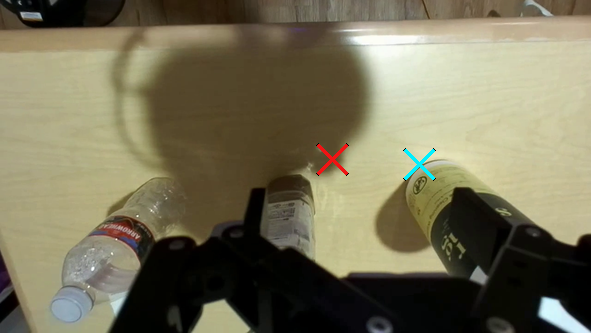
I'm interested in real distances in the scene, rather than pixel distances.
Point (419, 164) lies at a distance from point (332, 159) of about 11.0cm.
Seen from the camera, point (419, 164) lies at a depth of 42.3cm.
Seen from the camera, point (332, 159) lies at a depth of 42.5cm.
